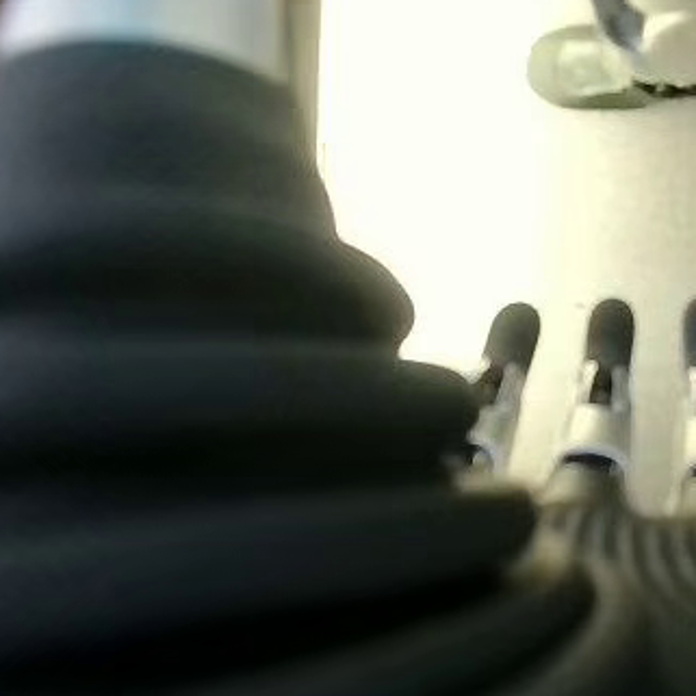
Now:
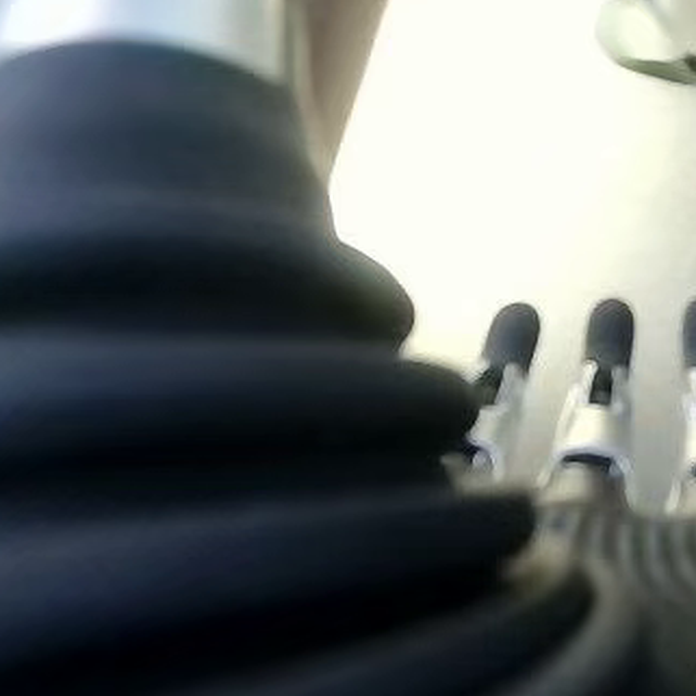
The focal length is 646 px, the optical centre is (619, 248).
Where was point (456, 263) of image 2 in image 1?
[458, 367]
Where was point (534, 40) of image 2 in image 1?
[468, 113]
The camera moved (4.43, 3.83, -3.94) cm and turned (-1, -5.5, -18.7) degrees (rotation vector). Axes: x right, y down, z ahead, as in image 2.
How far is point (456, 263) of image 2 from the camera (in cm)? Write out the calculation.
In image 1: (458, 367)
Lens distortion: small
Corrected for the turn = (458, 367) rotated by (1, 5.5, 18.7) degrees = (495, 307)
Disparity in y = 307 - 263 = 44 px
Pixels from centre = 307 - 248 = 59 px
Depth = (focal length * move down - pixels from centre * move ahead) / disparity = (646 * 3.83 - 59 * (-3.94)) / 44 = (2474.18 - (-232.46)) / 44 = 2706.64 / 44 = 61.5 cm
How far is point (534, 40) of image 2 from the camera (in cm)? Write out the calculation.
In image 1: (468, 113)
Lens distortion: small
Corrected for the turn = (468, 113) rotated by (1, 5.5, 18.7) degrees = (583, 72)
Disparity in x = 583 - 534 = 49 px
Pixels from centre = 583 - 619 = -36 px
Depth = (focal length * move right - pixels from centre * move ahead) / disparity = (646 * 4.43 - (-36) * (-3.94)) / 49 = (2861.78 - 141.84) / 49 = 2719.94 / 49 = 55.5 cm
